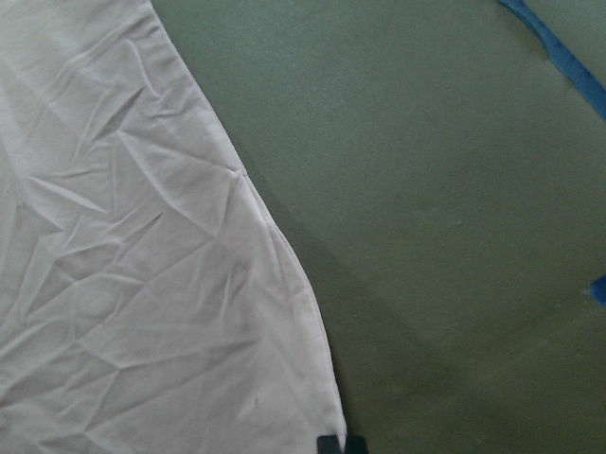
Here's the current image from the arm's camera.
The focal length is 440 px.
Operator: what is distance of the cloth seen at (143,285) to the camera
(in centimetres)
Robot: About 21.7 cm from the camera.
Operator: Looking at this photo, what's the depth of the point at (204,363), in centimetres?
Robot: It's roughly 20.3 cm from the lens.
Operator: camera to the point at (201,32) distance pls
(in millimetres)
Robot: It's 249 mm away.
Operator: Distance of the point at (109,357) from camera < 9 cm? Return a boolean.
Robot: False
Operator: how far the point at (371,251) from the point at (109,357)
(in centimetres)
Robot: About 13.6 cm, straight-line.
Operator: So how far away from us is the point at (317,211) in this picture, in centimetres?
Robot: Somewhere near 21.3 cm.
